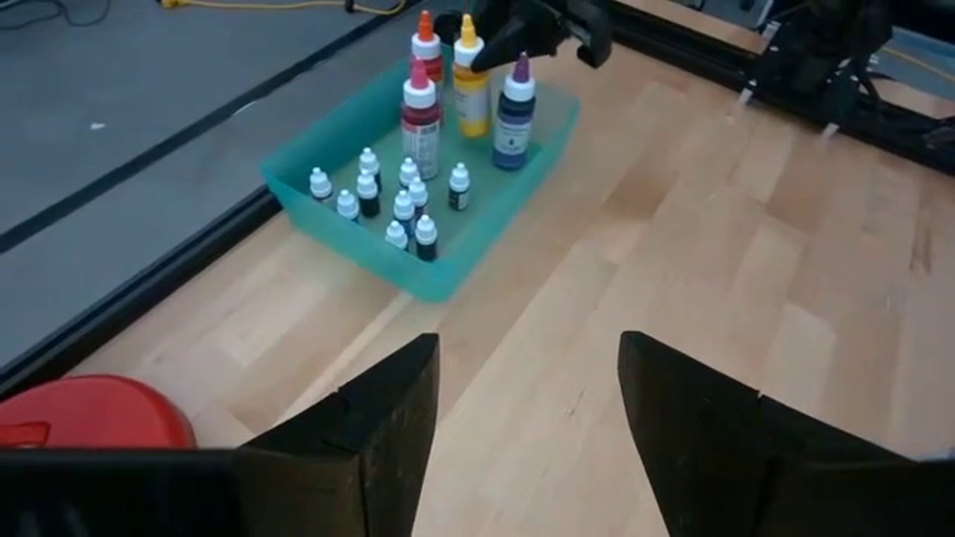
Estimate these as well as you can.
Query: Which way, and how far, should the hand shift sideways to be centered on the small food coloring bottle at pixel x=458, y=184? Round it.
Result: 3 cm left.
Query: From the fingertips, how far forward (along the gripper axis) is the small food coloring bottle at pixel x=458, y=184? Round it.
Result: Around 35 cm to go.
